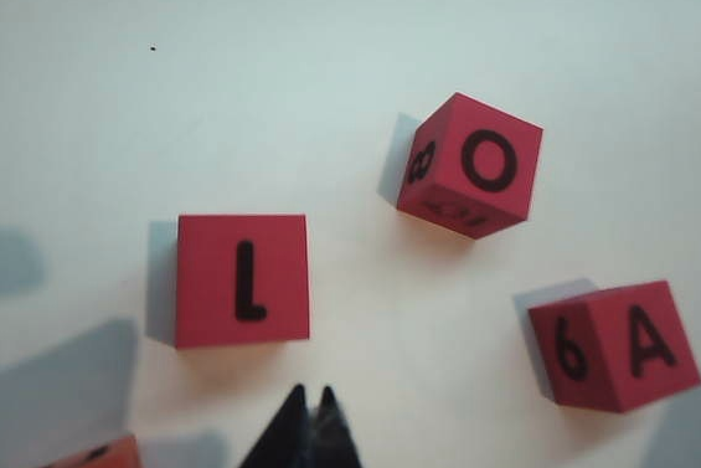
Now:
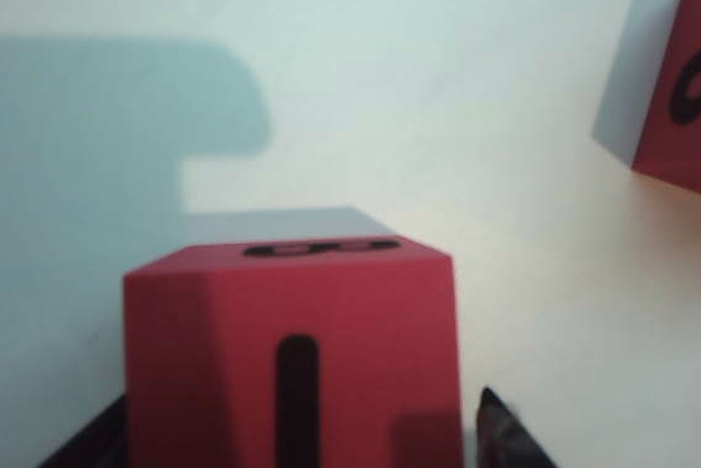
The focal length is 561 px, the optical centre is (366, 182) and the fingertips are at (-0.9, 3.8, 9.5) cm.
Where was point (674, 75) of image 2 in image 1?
[410, 164]
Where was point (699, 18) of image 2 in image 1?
[419, 140]
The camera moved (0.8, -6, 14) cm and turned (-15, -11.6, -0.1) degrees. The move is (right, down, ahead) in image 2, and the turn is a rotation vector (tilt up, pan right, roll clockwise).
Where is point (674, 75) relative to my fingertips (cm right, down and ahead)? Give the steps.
Same point in image 1: (410, 164)
Lens distortion: small
With the camera's turn undone = (410, 164) rotated by (15, 11.6, 0.1) degrees = (533, 8)
Shift in x = 533 - 674 = -141 px
Pixels from centre = 533 - 366 = 167 px
Depth = (focal length * move right - pixels from centre * move ahead) / shift = (561 * 0.8 - 167 * 14) / (-141) = (448.8 - 2338) / (-141) = -1889.2 / (-141) = 13.4 cm
Right of the camera = (x - centre x) * depth / focal length = (674 - 366) * 13.4 / 561 = 7.4 cm
Down from the camera = (y - centre y) * depth / focal length = (75 - 182) * 13.4 / 561 = -2.6 cm
From the fingertips = (right, down, depth) - fingertips = (7.4, -2.6, 13.4) - (-0.9, 3.8, 9.5) = (8.3, -6.4, 3.9) cm
Between the fingers? no
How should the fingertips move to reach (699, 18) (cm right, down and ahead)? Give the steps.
Same point in image 1: (419, 140)
Lens distortion: small
With the camera's turn undone = (419, 140) rotated by (15, 11.6, 0.1) degrees = (545, -20)
Shift in x = 545 - 699 = -154 px
Pixels from centre = 545 - 366 = 179 px
Depth = (focal length * move right - pixels from centre * move ahead) / shift = (561 * 0.8 - 179 * 14) / (-154) = (448.8 - 2506) / (-154) = -2057.2 / (-154) = 13.4 cm
Right of the camera = (x - centre x) * depth / focal length = (699 - 366) * 13.4 / 561 = 8.0 cm
Down from the camera = (y - centre y) * depth / focal length = (18 - 182) * 13.4 / 561 = -3.9 cm
From the fingertips = (right, down, depth) - fingertips = (8.0, -3.9, 13.4) - (-0.9, 3.8, 9.5) = (8.9, -7.7, 3.9) cm
Between the fingers? no
